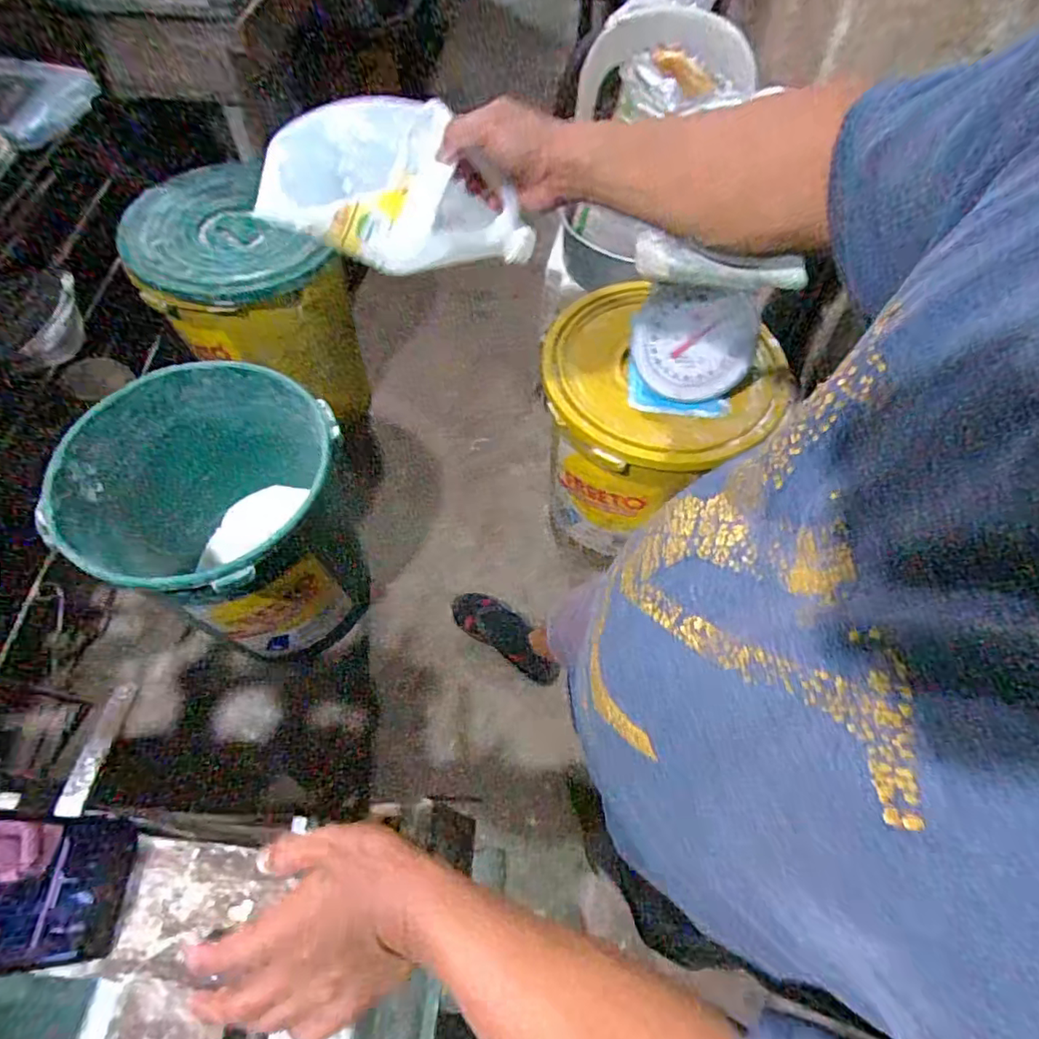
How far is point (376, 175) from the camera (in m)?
0.485
